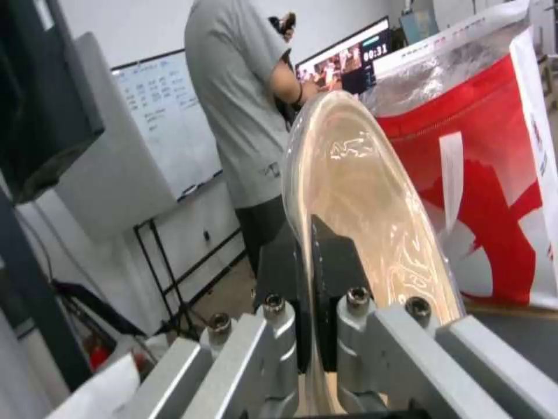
Q: Pick the farther one: point 28,43 or point 352,80. Tell me briefly.
A: Point 352,80.
Q: Tell me the distance from the viewpoint to point 108,269. No need to be exact. Tell me briefly.
A: Estimated at 241 cm.
Q: Tell me if point 136,46 is nearer to the camera than 540 cm. Write 1 for yes and 0 for no.
A: 1
Q: checking depth order, point 228,240 or point 235,109 nearer the camera? Answer in a sentence.
A: That's point 235,109.
